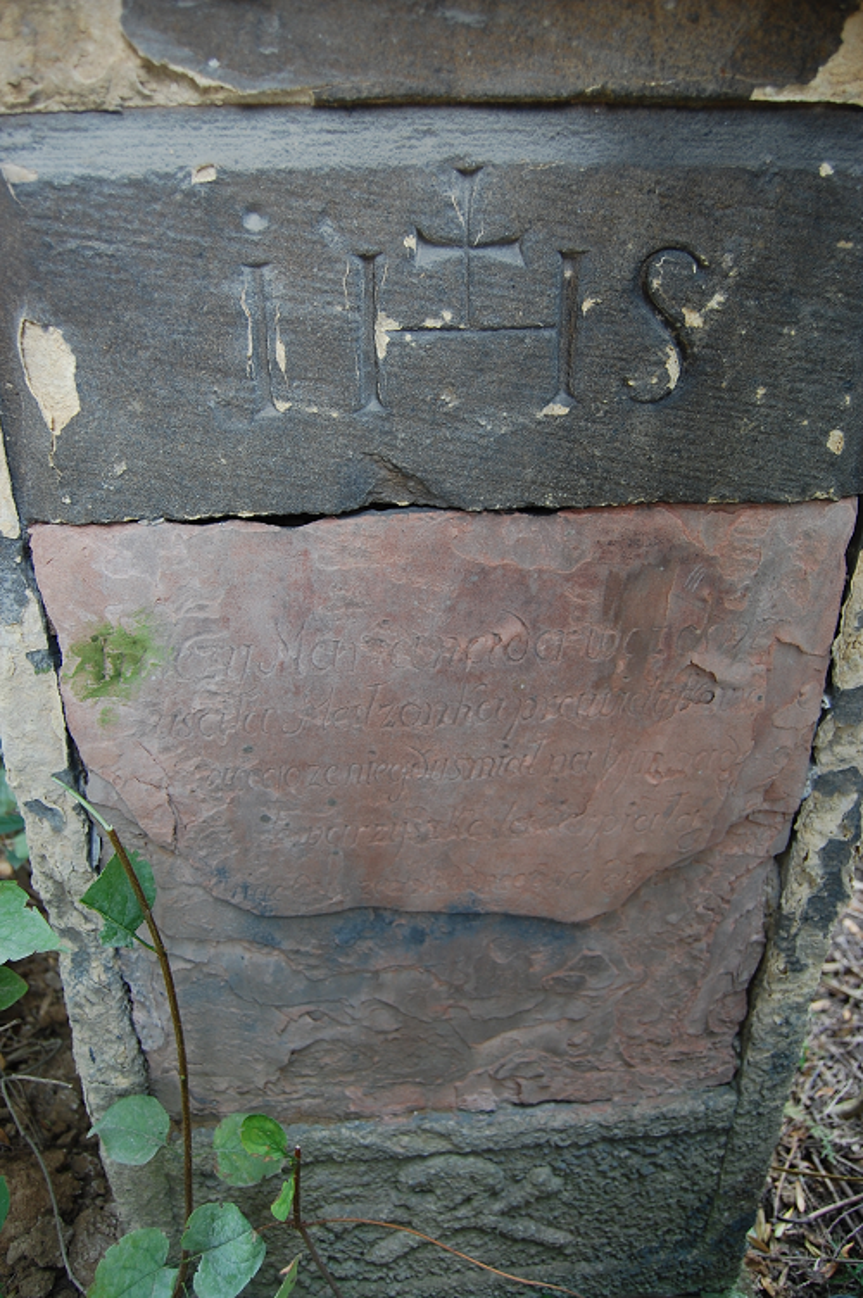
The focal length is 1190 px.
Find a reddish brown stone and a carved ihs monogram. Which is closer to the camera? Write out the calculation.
Reddish brown stone: pixel (454, 696), depth ~ 71.6 cm
Carved ihs monogram: pixel (463, 309), depth ~ 63.1 cm
Depths: 63.1 < 71.6
Closer to the camera: carved ihs monogram
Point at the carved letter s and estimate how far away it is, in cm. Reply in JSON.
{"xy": [670, 315], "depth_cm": 63.8}
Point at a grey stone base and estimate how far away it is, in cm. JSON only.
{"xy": [496, 1202], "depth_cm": 85.3}
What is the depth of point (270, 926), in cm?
76.2
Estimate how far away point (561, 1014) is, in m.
0.815
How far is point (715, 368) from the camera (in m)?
0.652
